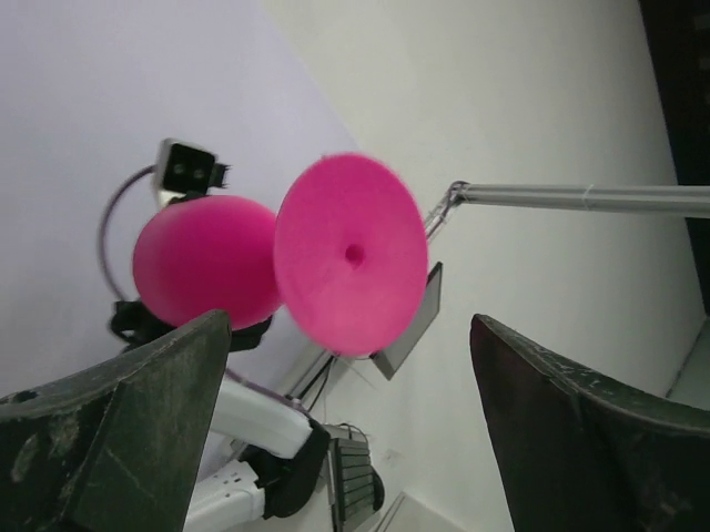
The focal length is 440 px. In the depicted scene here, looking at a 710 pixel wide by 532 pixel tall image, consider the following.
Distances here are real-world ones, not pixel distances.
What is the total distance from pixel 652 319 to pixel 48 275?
2185mm

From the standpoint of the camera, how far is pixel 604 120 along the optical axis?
1.42 meters

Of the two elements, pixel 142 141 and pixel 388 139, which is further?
pixel 388 139

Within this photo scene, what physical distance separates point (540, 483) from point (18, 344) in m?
0.74

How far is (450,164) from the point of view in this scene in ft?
3.55

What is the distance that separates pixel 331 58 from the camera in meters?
0.85

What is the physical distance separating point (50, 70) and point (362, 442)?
0.80 meters

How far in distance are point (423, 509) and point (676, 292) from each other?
1617mm

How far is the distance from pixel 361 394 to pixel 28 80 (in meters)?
0.84

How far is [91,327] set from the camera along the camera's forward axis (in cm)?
66.7

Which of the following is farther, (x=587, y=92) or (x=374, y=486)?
(x=587, y=92)

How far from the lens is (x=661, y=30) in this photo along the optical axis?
1457mm

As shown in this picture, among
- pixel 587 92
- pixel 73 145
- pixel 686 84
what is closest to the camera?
pixel 73 145

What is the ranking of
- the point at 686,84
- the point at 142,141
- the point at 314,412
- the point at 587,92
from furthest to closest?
1. the point at 686,84
2. the point at 587,92
3. the point at 314,412
4. the point at 142,141

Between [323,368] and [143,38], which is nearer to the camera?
[143,38]

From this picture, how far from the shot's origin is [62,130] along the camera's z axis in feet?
2.00

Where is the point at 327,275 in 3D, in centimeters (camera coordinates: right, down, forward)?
(-1.0, 0.2, 16.2)

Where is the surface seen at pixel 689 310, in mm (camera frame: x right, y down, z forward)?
(1662, 208, 2126)

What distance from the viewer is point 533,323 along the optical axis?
4.531ft

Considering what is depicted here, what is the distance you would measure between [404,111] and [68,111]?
64.8 cm

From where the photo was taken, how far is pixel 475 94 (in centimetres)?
108.3

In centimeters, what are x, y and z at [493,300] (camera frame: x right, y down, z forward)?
(40.2, 9.2, 125.1)

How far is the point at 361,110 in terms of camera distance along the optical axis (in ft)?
2.99
